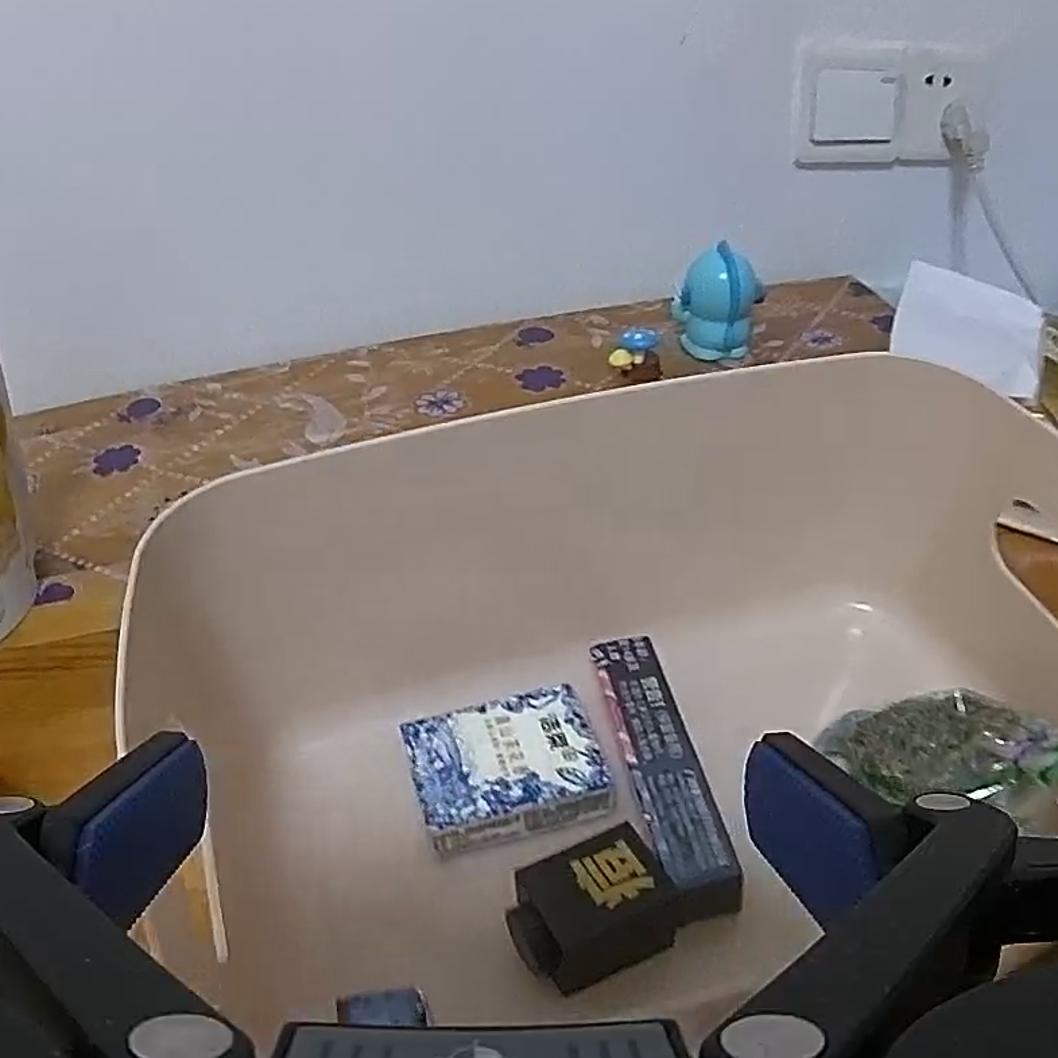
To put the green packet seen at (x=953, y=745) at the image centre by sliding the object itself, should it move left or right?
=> Left.
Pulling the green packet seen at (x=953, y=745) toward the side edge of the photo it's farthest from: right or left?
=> Left.
